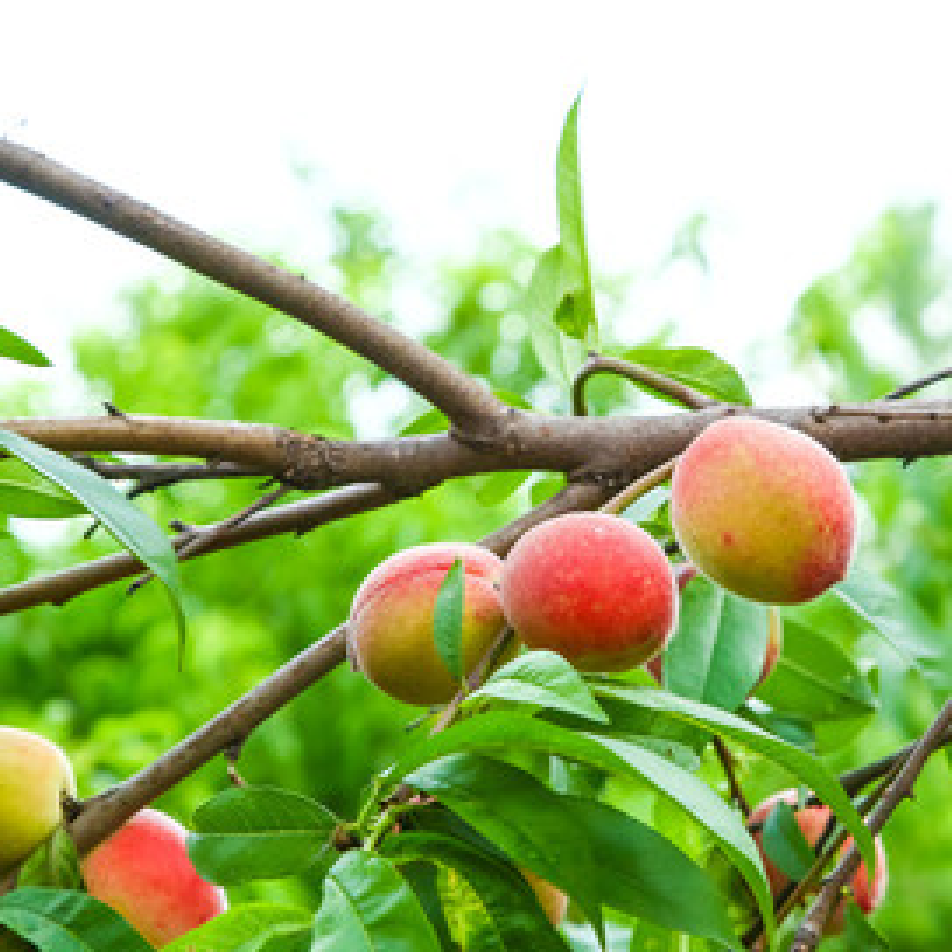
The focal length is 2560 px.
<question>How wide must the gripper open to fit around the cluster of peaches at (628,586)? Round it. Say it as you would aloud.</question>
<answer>fourteen centimetres</answer>
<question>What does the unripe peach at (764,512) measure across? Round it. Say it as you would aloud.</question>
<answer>five centimetres</answer>
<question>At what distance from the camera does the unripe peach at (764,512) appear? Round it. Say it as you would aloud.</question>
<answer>seventy-nine centimetres</answer>
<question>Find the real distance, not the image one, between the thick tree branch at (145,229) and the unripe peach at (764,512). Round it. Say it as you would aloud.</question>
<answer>twenty-one centimetres</answer>
